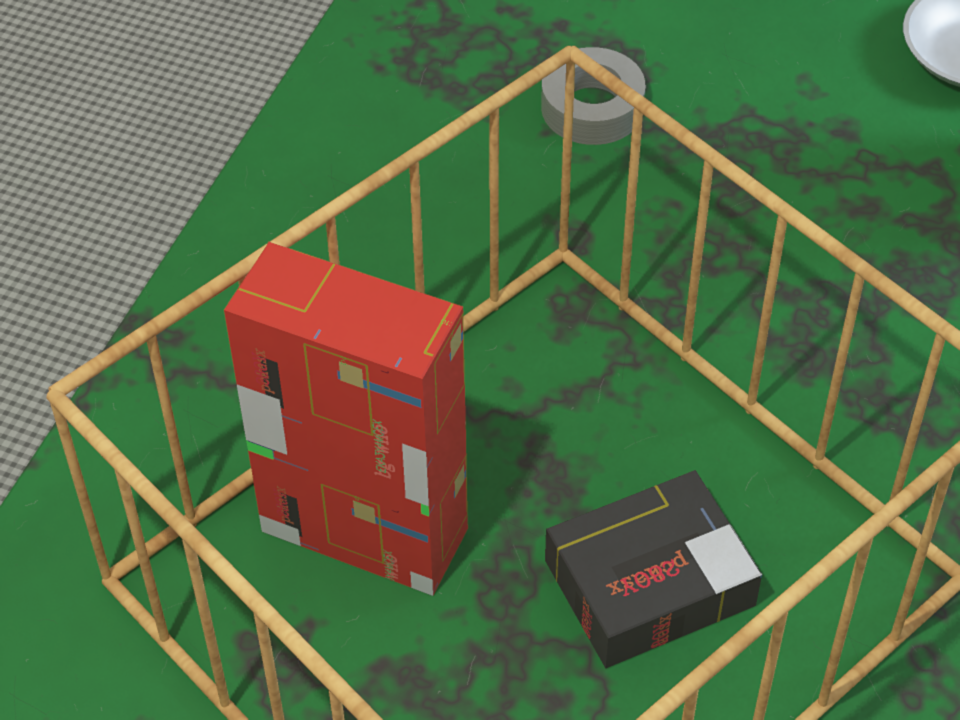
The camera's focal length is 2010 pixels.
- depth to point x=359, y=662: 92.9 cm
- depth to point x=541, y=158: 112.0 cm
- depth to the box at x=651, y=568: 92.4 cm
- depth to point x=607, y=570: 92.4 cm
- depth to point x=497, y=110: 93.8 cm
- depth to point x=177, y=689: 92.1 cm
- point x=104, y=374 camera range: 103.1 cm
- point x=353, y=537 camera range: 93.8 cm
